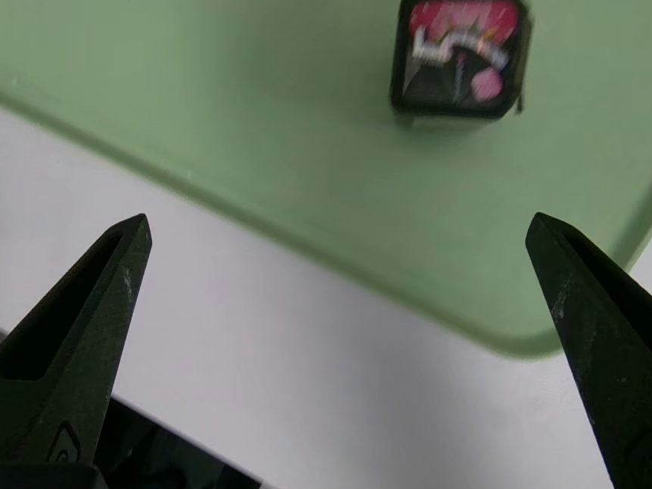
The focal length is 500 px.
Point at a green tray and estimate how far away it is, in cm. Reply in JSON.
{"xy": [260, 149], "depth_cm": 26.6}
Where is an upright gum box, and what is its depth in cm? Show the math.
Location: (460, 53)
Opposite edges: (394, 53), (527, 57)
Span in pixels = sqrt((527 - 394)^2 + (57 - 53)^2) = 133 px
True span: about 4.3 cm
Distance from the camera = focal length * true span / span in pixels = 500 * 4.3 / 133 = 16.2 cm
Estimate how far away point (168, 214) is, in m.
0.286
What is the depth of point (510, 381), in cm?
25.7
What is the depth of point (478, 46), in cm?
16.1
